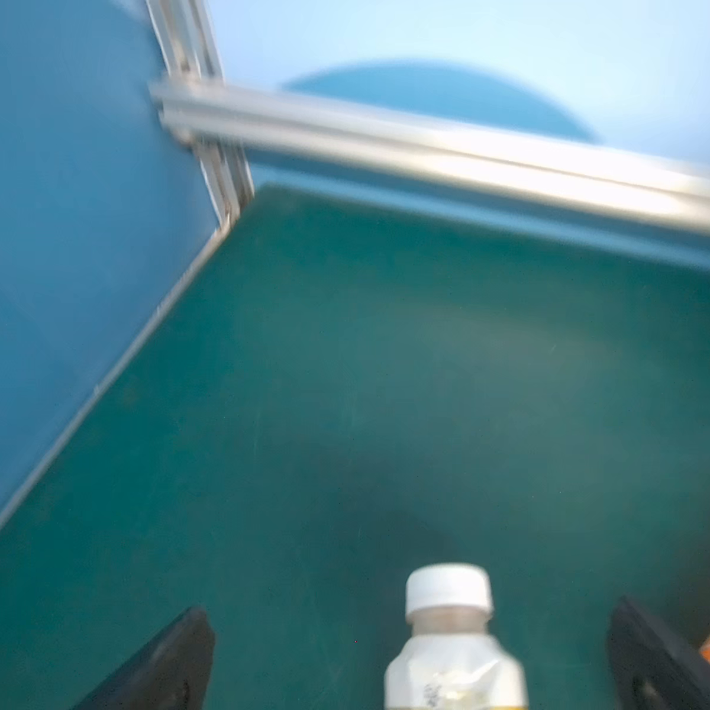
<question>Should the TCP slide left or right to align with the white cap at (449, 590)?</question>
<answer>right</answer>
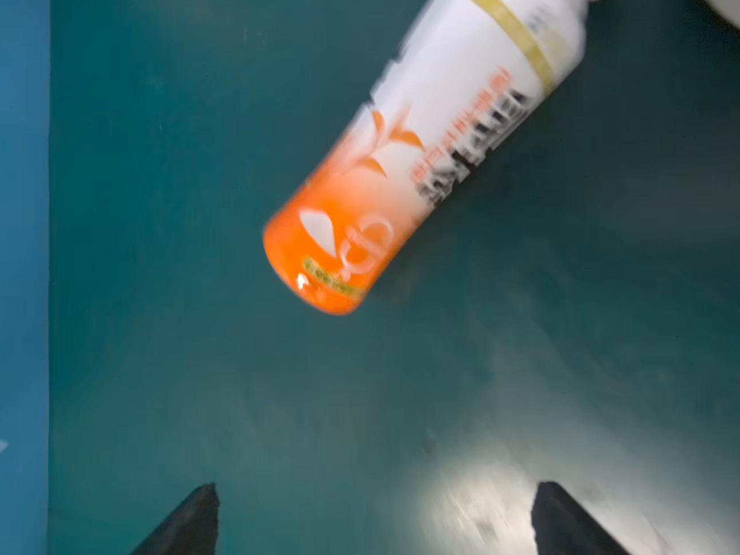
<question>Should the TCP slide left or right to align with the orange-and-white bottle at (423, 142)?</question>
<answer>right</answer>
